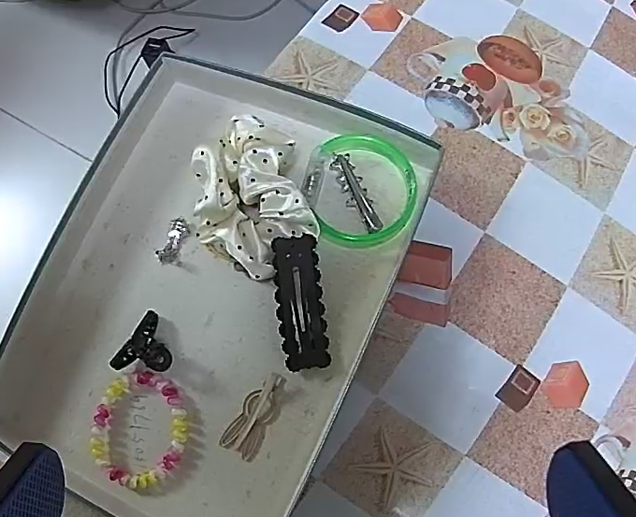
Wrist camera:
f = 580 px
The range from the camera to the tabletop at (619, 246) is 14.2 in.
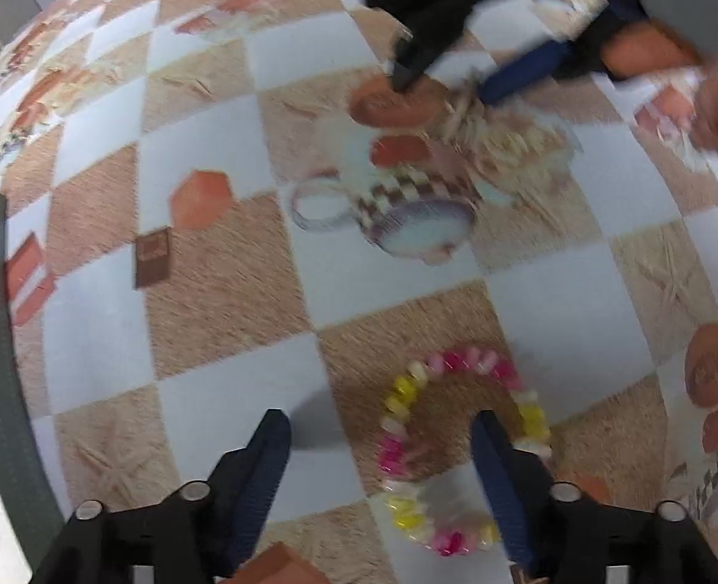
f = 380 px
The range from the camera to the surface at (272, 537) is 4.5 in.
